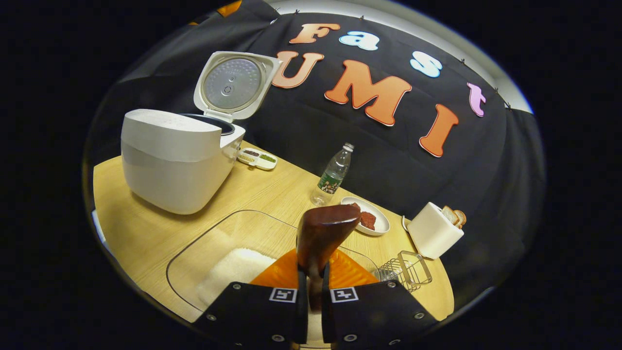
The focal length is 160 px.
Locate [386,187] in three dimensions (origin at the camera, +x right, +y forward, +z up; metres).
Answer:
(0.402, 0.781, -0.056)

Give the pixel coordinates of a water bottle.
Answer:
(335, 175)

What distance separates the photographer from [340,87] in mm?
651

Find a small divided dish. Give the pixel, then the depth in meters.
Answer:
[257, 158], 0.638 meters

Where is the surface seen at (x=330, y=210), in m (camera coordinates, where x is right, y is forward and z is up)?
(0.010, 0.081, -0.019)

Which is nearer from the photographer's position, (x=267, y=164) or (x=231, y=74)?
(x=231, y=74)

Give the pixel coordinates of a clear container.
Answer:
(194,253)

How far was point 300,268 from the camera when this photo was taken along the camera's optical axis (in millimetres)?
95

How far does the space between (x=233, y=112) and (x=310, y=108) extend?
18.04 inches

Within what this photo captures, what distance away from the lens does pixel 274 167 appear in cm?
65.3

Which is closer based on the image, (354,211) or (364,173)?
(354,211)

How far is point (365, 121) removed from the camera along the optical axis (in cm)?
68.9

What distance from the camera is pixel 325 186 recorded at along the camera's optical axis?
47.0cm

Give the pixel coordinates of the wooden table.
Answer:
[140, 228]

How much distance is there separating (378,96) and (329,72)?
288 millimetres

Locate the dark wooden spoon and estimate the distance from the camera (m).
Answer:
(321, 231), 0.073 m

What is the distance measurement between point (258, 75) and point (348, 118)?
505mm

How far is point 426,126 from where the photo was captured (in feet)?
2.00

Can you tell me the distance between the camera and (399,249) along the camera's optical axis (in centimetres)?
39.1

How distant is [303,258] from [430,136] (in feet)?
2.89

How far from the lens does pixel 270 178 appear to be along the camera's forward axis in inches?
21.97

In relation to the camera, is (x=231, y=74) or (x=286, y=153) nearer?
(x=231, y=74)

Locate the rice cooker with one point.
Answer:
(177, 160)
